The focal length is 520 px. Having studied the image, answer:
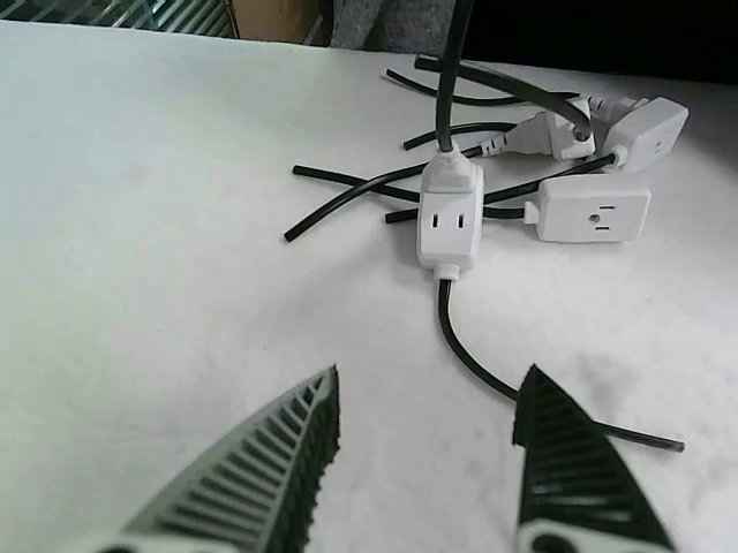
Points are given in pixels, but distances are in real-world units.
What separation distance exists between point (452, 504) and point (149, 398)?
130mm

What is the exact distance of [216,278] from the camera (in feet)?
0.844

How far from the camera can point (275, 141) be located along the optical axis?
32.1cm

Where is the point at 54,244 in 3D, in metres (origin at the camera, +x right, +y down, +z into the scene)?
(-0.165, -0.017, 0.274)

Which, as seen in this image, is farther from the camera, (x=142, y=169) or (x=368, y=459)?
(x=142, y=169)

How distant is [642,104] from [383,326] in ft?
0.640

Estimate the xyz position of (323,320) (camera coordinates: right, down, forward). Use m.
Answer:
(-0.022, 0.020, 0.241)

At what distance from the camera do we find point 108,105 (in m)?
0.347

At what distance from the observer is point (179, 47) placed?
15.30 inches

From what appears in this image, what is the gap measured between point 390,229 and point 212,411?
12.6 centimetres

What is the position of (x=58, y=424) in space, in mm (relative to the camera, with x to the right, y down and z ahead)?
(-127, 60, 213)

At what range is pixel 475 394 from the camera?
21.7 centimetres

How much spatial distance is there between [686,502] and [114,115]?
37.0cm

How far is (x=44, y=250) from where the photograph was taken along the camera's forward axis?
271 millimetres

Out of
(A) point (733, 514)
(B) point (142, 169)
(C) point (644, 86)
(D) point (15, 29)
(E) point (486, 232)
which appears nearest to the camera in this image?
(A) point (733, 514)

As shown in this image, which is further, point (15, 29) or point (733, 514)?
point (15, 29)

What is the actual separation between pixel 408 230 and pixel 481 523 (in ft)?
0.471

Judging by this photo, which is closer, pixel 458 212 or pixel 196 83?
pixel 458 212

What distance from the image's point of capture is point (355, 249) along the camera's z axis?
0.267 metres

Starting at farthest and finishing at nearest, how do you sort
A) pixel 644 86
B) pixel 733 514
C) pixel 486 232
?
pixel 644 86 > pixel 486 232 > pixel 733 514

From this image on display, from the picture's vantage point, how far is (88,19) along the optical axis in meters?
0.728

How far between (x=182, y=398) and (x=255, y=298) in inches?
2.19

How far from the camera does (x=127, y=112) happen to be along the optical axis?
0.342 meters
